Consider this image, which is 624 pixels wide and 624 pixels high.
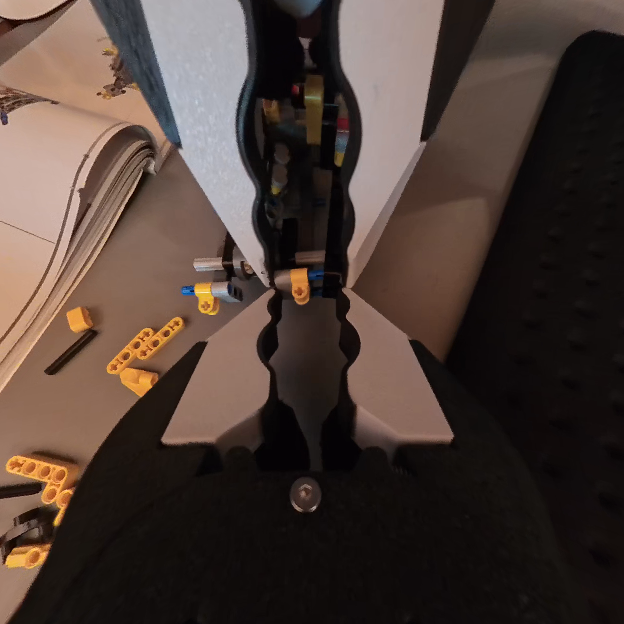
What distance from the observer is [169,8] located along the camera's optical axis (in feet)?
0.21

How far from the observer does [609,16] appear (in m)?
0.28

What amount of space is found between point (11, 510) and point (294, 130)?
23.6cm

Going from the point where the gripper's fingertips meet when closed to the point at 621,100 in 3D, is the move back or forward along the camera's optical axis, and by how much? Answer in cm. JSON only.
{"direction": "forward", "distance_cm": 5.3}

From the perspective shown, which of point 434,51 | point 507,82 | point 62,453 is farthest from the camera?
point 507,82

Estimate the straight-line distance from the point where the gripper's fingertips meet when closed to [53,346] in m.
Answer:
0.16

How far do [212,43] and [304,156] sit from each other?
0.09 meters

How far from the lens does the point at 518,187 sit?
0.630ft

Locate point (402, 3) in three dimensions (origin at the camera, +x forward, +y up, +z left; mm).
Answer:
(61, 72, -21)

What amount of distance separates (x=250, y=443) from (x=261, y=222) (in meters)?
0.08

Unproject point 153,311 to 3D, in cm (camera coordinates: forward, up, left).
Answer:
(16.4, 0.1, 9.9)

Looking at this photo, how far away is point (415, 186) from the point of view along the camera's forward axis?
0.658ft

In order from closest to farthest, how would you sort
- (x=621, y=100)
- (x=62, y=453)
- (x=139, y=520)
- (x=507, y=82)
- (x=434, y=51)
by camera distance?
(x=139, y=520) < (x=434, y=51) < (x=62, y=453) < (x=621, y=100) < (x=507, y=82)

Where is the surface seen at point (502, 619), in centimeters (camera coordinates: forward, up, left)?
(3.7, -4.3, -2.7)

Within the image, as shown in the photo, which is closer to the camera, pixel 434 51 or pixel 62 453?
pixel 434 51

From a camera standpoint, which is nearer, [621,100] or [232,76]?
[232,76]

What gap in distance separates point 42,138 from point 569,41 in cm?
47.4

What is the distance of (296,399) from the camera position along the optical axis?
147 mm

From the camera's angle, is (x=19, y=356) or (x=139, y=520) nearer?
(x=139, y=520)

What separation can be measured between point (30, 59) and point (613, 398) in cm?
50.5

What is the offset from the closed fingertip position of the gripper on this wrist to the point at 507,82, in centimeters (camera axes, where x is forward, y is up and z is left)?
(9.1, 19.9, -18.2)

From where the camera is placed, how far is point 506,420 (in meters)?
0.13

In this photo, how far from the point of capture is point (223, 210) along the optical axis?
3.80 inches

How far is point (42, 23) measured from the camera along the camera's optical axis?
26.8 centimetres

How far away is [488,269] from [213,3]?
180mm

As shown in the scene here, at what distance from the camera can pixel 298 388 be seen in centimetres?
14.9

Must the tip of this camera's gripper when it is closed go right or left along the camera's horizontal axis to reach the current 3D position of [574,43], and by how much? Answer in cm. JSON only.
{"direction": "right", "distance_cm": 24.6}
